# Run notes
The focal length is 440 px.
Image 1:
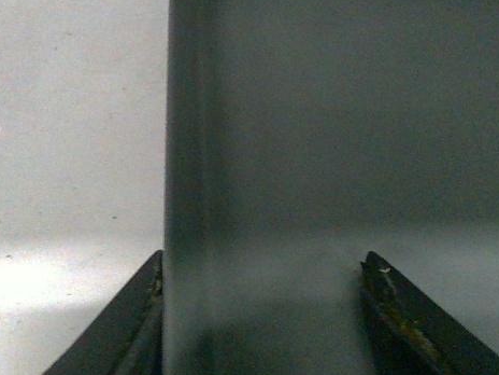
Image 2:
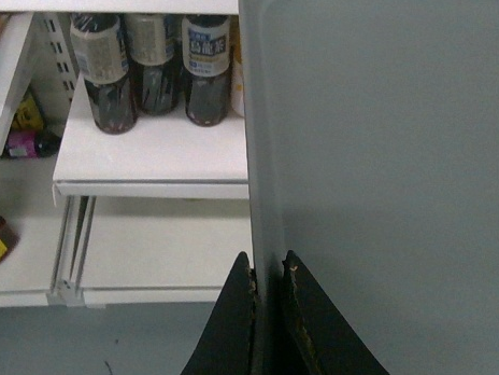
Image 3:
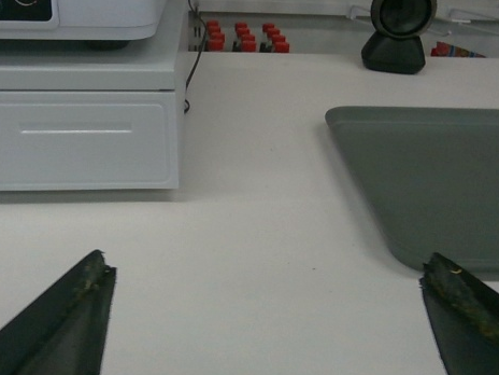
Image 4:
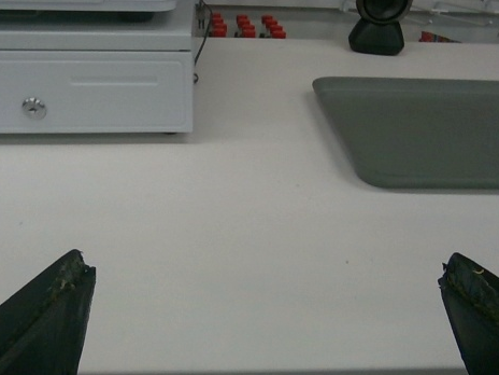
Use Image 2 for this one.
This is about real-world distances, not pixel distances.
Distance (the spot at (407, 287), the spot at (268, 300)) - 3.7 centimeters
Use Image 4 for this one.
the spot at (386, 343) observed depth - 24.9 centimeters
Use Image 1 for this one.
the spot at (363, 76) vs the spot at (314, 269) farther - the spot at (363, 76)
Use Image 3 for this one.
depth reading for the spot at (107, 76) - 28.7 centimeters
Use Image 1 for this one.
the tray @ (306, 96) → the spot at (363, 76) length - 2.2 centimeters
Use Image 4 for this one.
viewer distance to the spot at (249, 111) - 52.5 centimeters
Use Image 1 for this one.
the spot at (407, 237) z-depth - 11.1 centimeters
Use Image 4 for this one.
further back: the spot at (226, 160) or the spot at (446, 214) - the spot at (226, 160)
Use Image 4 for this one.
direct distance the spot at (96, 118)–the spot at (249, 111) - 18.8 centimeters
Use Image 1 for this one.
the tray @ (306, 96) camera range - 13.6 centimeters
